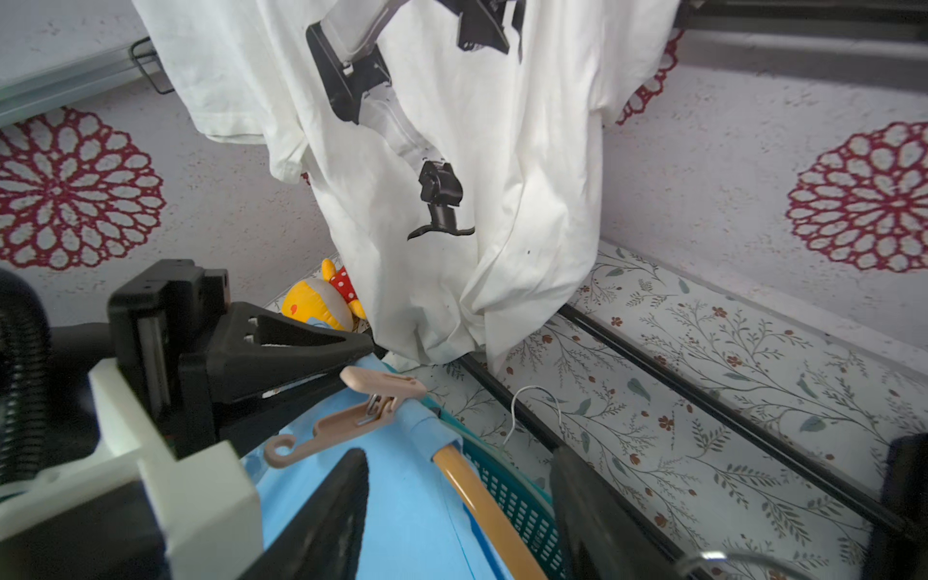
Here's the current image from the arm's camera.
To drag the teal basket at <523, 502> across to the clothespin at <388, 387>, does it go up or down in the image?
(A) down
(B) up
B

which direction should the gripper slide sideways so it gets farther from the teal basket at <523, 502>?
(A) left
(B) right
A

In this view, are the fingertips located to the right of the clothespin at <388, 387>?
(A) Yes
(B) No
A

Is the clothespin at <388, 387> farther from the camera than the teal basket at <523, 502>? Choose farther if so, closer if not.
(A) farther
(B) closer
B

